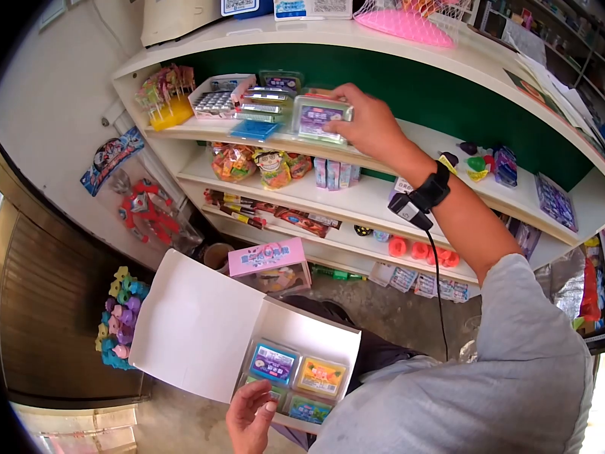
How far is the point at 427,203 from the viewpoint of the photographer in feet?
0.959

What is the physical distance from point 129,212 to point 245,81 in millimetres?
547

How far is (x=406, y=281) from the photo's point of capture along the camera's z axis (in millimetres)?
877

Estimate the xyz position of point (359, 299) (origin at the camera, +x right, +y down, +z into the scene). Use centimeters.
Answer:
(25.1, 32.5, 99.3)

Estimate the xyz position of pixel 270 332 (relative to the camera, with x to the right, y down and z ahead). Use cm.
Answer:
(-7.7, 23.9, 49.1)

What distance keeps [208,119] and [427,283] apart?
977 mm

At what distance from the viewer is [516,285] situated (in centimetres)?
18.2

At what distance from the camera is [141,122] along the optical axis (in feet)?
1.548

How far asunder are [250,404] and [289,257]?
1.528 feet

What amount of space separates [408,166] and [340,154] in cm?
13.5

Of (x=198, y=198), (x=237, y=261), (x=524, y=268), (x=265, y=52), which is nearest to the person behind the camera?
(x=524, y=268)

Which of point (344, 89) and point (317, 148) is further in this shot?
point (317, 148)

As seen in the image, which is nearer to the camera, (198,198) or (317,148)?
(317,148)

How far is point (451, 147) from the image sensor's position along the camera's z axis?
381 mm

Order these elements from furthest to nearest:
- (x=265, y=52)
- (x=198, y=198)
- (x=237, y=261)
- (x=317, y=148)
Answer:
(x=198, y=198) > (x=237, y=261) > (x=265, y=52) > (x=317, y=148)

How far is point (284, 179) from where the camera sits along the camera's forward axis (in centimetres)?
61.3

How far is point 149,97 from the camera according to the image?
0.391 metres

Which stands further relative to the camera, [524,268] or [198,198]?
[198,198]

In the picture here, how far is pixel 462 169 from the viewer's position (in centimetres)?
34.7

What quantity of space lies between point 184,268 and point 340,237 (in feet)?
1.737

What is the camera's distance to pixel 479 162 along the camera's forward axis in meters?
0.337

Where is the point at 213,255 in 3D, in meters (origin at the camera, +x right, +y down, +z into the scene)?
(-0.380, 0.118, 0.943)

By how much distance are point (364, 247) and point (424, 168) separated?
0.522m
